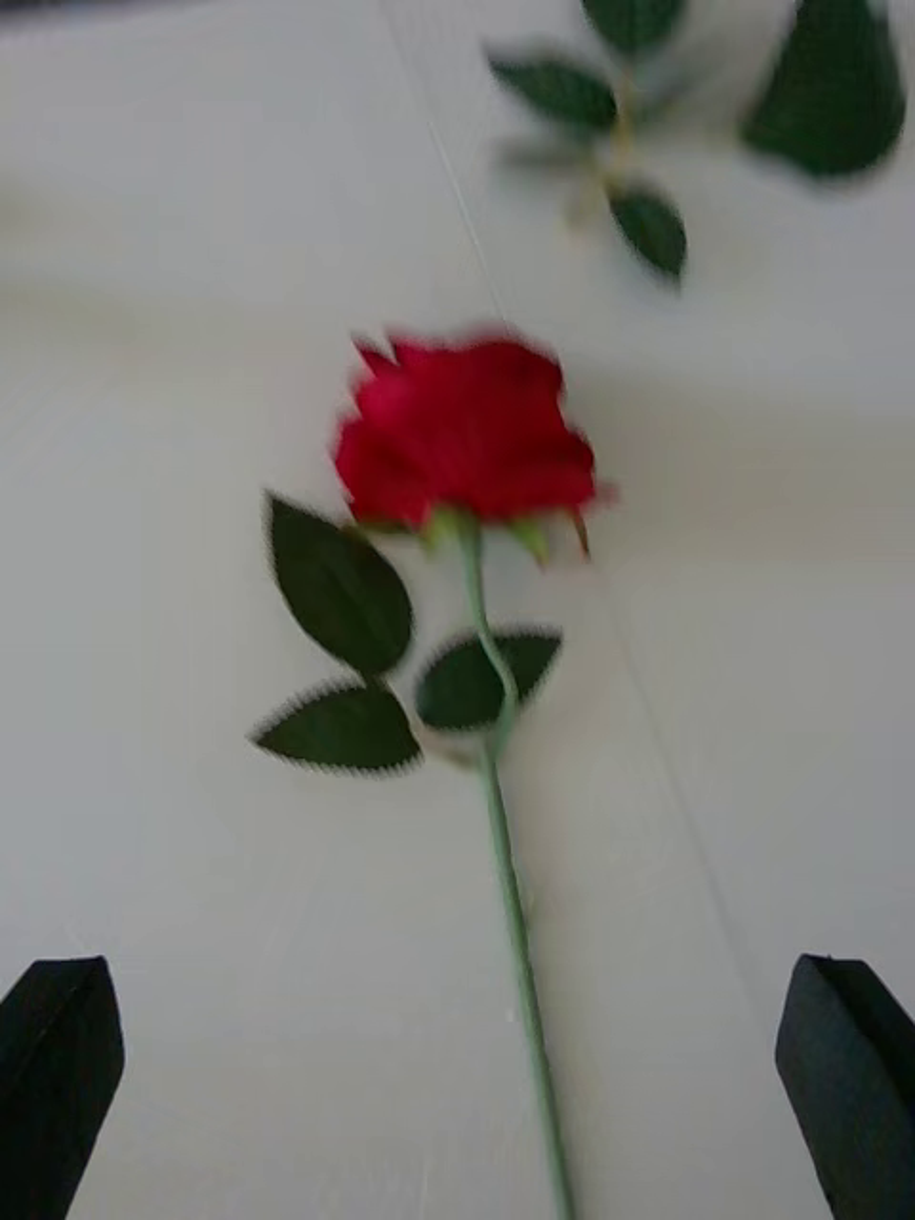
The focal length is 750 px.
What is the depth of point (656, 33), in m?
0.30
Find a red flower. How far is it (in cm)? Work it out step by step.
Location: (485, 426)
Edge pixels: (338, 438), (562, 422)
Span in pixels = √((562 − 338)² + (438 − 422)²) = 225 px
Physical span ≈ 6.9 cm
Depth = focal length × physical span / span in pixels = 750 × 6.9 / 225 = 23.0 cm
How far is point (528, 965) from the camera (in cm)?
27.1
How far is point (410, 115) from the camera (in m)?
0.29
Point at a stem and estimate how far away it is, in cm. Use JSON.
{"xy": [471, 544], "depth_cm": 26.0}
